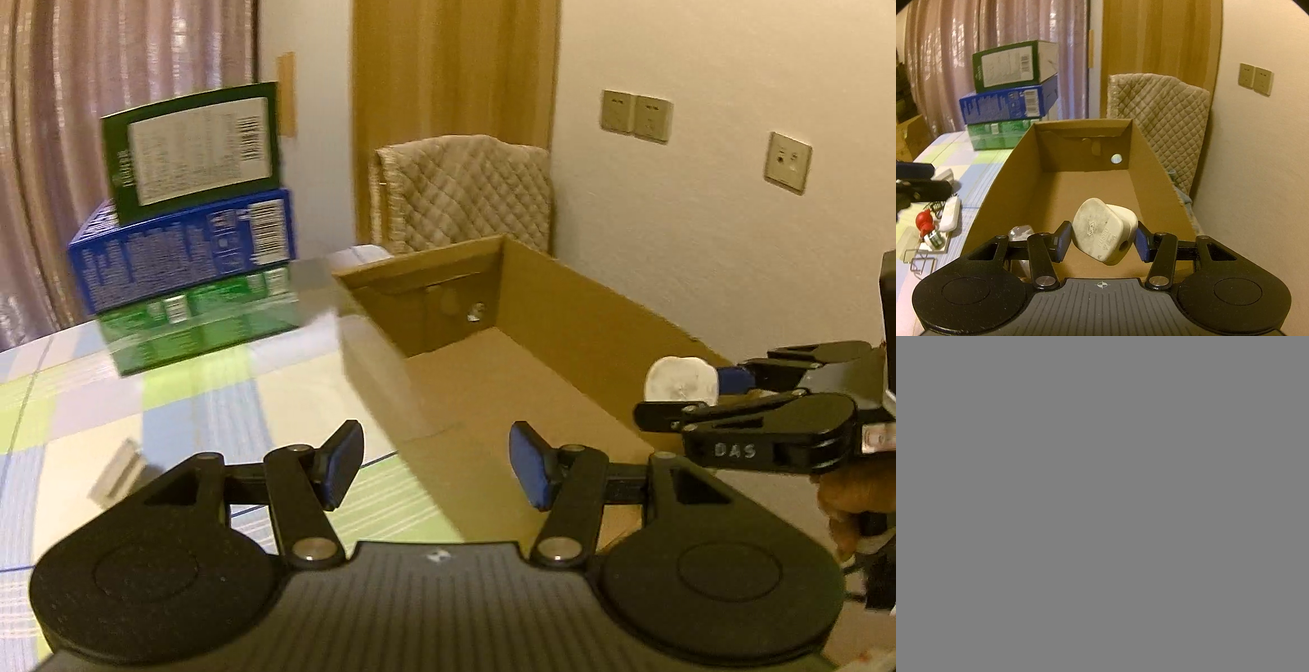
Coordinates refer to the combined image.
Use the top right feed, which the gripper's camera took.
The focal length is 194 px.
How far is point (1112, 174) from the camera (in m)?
0.449
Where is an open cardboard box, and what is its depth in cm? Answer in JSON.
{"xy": [1004, 176], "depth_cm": 24.5}
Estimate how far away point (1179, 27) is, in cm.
52.4
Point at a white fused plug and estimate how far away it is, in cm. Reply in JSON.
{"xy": [1104, 233], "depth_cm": 11.9}
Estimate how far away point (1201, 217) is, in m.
0.869
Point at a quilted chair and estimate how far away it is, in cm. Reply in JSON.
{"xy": [1157, 114], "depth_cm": 67.5}
